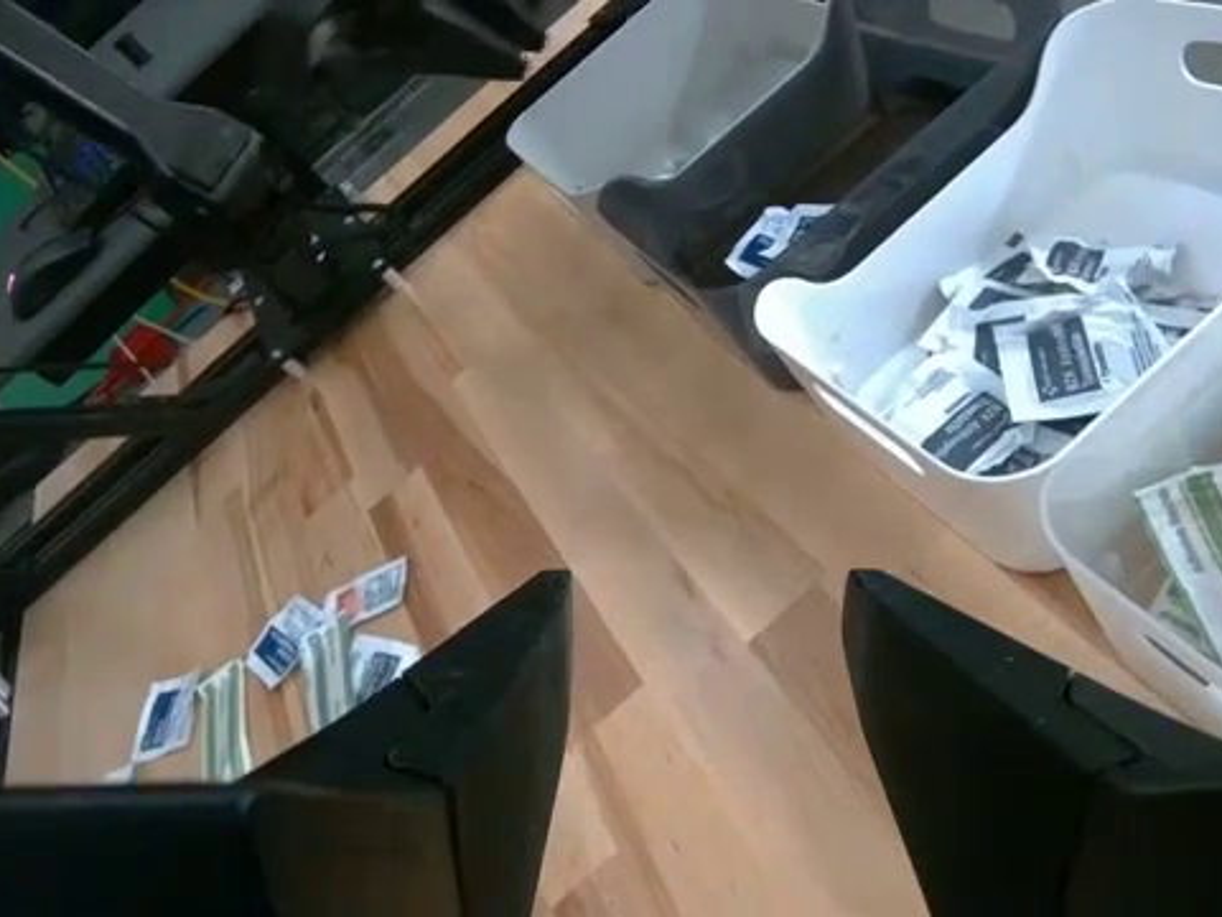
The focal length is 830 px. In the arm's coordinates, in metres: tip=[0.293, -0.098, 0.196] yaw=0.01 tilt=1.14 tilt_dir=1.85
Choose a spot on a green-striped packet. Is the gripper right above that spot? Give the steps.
Green-striped packet: at (1218, 526)
Where the gripper would land: (1025, 903)
Gap right in the image ~ 0.086 m
Gap up in the image ~ 0.082 m
Image right, in the arm's axes = (cos(yaw), sin(yaw)) = (cos(0.01), sin(0.01)) = (1.000, 0.010)
Image up, in the arm's axes = (-sin(yaw), cos(yaw)) = (-0.010, 1.000)
Move = gap right * image right + gap up * image up = 0.086 * (1.000, 0.010) + 0.082 * (-0.010, 1.000) = (0.085, 0.083) m
New position = tip + move = (0.293, -0.098) + (0.085, 0.083) = (0.378, -0.015) m
Length of the move = sqrt(0.085**2 + 0.083**2) = 0.119 m
Lined up (within 0.02 m)? 0.119 >= 0.02, so no
